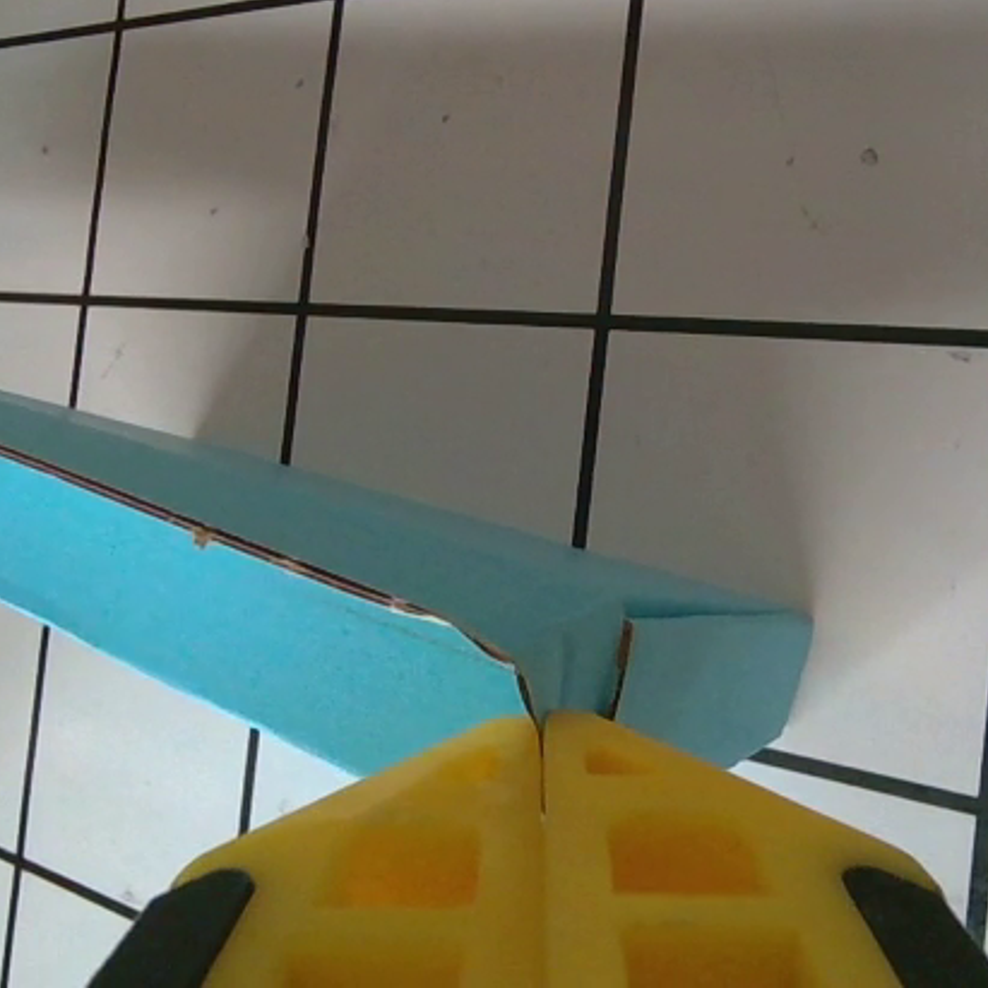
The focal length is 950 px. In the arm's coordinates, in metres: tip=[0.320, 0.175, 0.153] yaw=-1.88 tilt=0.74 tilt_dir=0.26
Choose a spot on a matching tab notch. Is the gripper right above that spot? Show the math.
Matching tab notch: at (573, 664)
Where the gripper would land: (706, 694)
Offset right in the picture: about 0.001 m
Offset up in the picture: about 0.010 m
Picture right, in the arm's axes = (cos(yaw), sin(yaw)) = (cos(-1.88), sin(-1.88)) = (-0.304, -0.953)
Picture up, in the arm's axes = (-sin(yaw), cos(yaw)) = (0.953, -0.304)
Move = offset right * picture right + offset up * picture up = 0.001 * (-0.304, -0.953) + 0.010 * (0.953, -0.304) = (0.009, -0.004) m
Goal = tip + move = (0.320, 0.175) + (0.009, -0.004) = (0.329, 0.171) m
Length of the move = sqrt(0.009^2 + (-0.004)^2) = 0.010 m
Lined up (within 0.02 m)? 0.010 < 0.02, so yes
